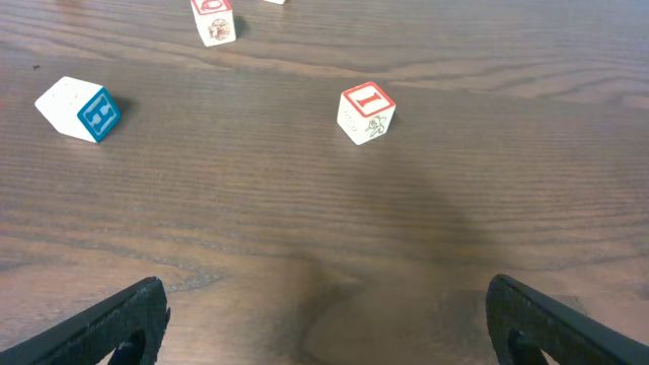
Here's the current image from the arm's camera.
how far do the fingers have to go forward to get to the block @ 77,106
14.1 centimeters
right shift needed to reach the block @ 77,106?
No
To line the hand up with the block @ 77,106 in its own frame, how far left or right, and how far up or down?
16.0 centimeters to the left, 2.7 centimeters up
